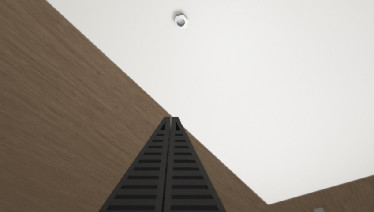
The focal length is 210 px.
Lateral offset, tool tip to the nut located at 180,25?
right: 0.1cm
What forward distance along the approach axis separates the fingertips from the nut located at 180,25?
~21.3cm
